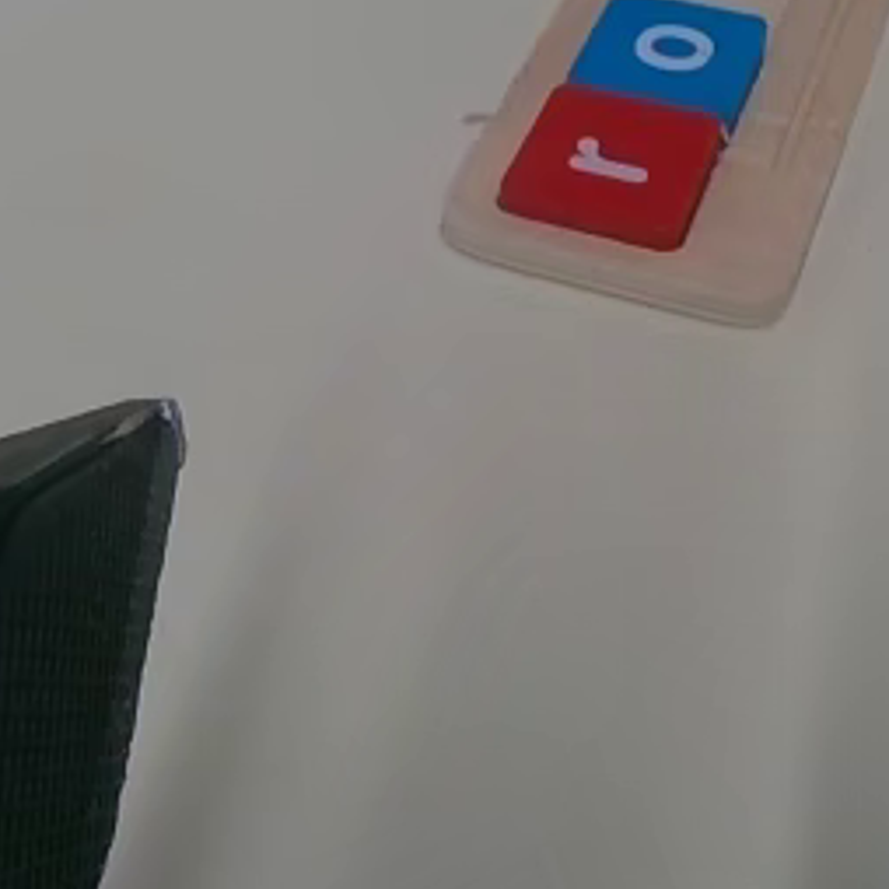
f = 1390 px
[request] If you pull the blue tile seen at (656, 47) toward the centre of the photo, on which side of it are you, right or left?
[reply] left
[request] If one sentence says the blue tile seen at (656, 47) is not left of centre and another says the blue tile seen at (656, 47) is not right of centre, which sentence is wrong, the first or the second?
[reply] the second
